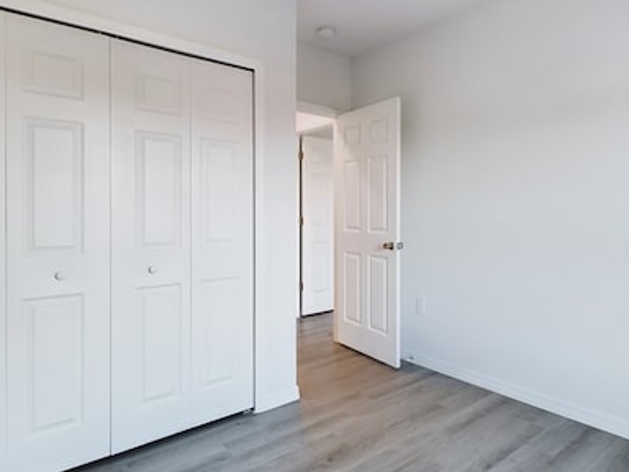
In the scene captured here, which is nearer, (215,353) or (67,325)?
(67,325)

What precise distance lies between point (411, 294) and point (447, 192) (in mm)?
892

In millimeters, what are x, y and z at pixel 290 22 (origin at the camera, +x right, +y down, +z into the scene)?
(-135, -1354, 2705)

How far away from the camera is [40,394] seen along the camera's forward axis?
2131mm

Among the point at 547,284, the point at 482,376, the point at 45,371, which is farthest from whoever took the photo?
the point at 482,376

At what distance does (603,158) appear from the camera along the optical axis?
218 centimetres

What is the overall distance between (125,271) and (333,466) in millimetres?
1350

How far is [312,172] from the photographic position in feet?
16.9

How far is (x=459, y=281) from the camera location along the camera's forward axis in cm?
309

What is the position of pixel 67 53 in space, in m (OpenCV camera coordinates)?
(-1.07, -0.83, 2.07)

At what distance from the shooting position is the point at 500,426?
2.43 m

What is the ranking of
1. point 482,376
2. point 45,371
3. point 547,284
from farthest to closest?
point 482,376 > point 547,284 > point 45,371

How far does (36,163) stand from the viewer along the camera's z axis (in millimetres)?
2039

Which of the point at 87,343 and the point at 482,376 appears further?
the point at 482,376

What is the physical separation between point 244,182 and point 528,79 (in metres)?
1.86

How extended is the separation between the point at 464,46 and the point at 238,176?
1835 millimetres

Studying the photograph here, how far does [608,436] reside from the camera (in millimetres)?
2235

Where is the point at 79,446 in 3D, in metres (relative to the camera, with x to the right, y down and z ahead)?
(-1.02, 0.92, 2.24)

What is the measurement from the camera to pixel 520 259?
267 cm

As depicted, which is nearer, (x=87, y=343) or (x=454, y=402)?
(x=87, y=343)

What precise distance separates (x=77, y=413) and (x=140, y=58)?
5.50ft

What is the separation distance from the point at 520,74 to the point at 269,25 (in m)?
1.60

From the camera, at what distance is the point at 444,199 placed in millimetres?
3158
